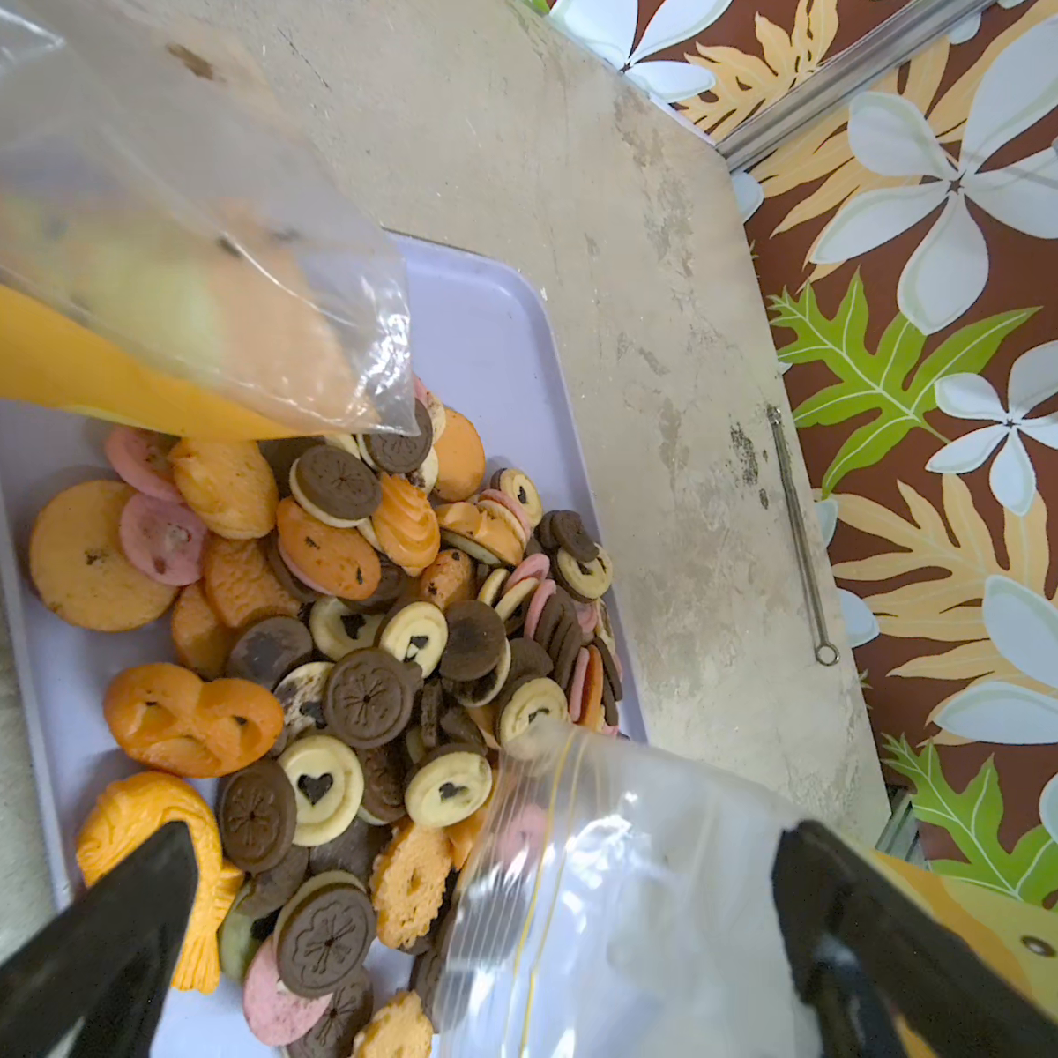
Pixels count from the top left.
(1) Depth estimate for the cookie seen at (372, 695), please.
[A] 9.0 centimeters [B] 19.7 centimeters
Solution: [B]
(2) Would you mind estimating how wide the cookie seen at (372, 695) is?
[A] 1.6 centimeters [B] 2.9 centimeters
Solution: [B]
